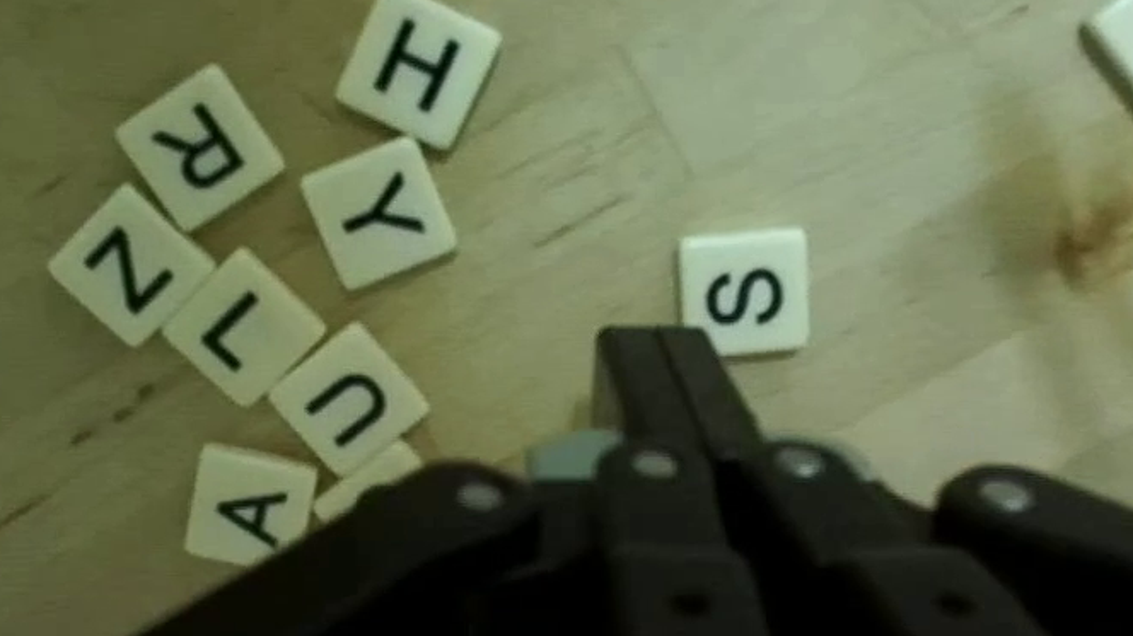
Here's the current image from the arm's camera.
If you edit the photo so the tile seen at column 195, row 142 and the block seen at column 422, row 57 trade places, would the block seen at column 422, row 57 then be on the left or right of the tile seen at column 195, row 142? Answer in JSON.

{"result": "left"}

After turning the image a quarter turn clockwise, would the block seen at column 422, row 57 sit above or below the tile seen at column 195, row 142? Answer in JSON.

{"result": "below"}

